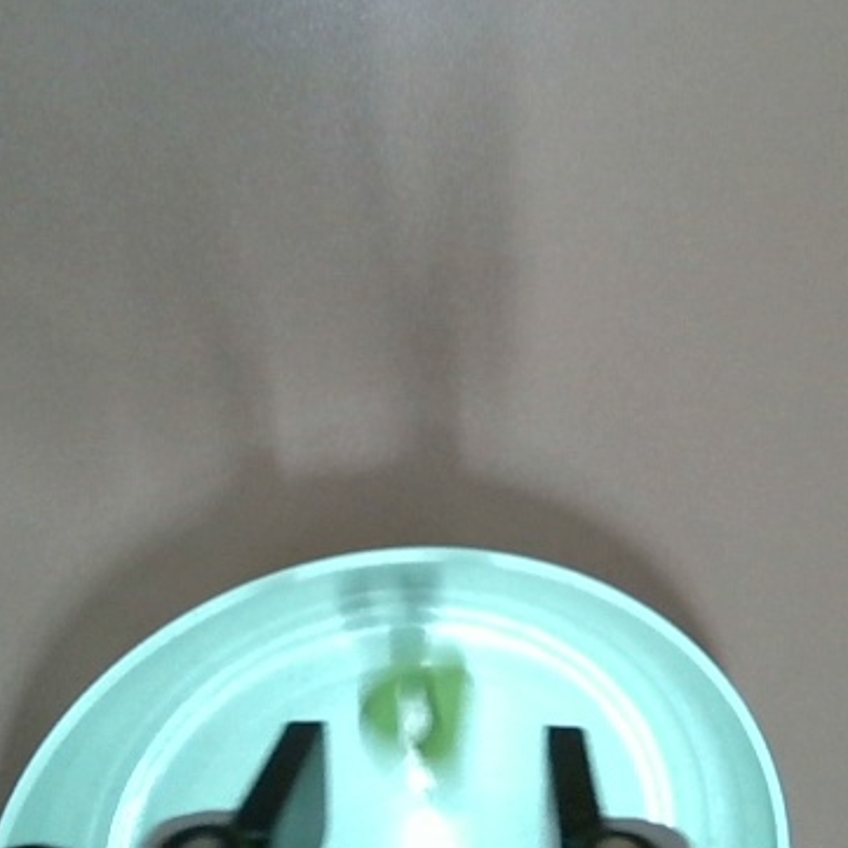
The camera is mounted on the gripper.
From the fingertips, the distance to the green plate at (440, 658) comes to 69 mm.
